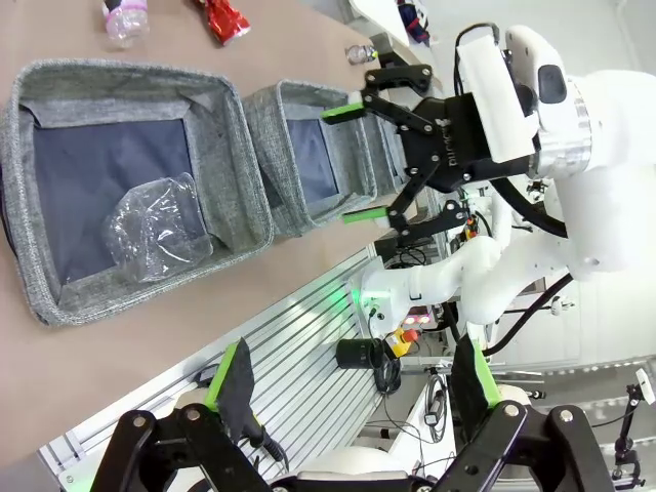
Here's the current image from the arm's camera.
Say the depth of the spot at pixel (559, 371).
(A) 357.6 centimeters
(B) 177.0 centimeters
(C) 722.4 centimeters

(A) 357.6 centimeters

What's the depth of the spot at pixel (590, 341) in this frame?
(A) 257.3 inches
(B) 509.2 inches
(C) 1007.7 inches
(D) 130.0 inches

(D) 130.0 inches

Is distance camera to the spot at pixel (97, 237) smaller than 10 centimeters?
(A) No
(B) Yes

(A) No

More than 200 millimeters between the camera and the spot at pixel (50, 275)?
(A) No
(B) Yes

(B) Yes

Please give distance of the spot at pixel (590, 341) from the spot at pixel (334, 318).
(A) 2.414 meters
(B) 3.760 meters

(B) 3.760 meters

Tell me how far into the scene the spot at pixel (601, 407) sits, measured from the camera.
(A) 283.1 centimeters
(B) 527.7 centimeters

(A) 283.1 centimeters

